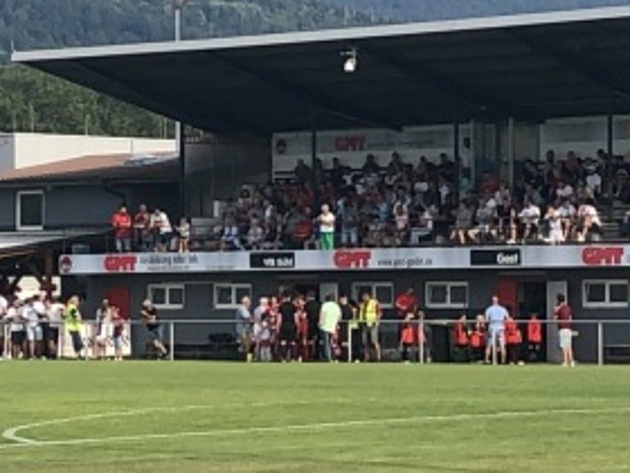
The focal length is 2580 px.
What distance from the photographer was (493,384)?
39.9 metres

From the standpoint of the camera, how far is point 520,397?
34002mm

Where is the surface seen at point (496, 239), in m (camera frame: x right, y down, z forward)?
(4.32, 0.08, 61.58)

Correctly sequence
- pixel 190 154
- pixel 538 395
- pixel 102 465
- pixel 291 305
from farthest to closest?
1. pixel 190 154
2. pixel 291 305
3. pixel 538 395
4. pixel 102 465

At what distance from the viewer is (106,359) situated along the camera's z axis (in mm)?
61031

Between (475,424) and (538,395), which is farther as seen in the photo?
(538,395)

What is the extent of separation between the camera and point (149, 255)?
67545 mm

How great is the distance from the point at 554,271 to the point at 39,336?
12.4m

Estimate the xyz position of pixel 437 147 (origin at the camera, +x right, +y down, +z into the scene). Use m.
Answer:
(3.26, -2.37, 68.76)

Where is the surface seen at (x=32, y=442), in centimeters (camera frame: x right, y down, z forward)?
(-267, 195, 2451)

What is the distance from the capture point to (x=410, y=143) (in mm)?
69640

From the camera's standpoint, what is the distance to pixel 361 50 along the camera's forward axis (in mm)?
63607

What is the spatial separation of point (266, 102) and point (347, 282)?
7.25 m

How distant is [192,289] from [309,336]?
7209 millimetres

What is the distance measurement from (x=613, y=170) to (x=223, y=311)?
1118 centimetres

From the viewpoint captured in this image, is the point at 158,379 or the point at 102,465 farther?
the point at 158,379

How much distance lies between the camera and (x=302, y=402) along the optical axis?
3280 centimetres

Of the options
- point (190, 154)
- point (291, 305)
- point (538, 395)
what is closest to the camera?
point (538, 395)

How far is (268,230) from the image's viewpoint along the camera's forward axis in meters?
66.8

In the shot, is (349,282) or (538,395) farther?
(349,282)

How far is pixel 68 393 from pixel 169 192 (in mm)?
40418

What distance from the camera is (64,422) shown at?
2809 centimetres

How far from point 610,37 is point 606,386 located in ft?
73.5
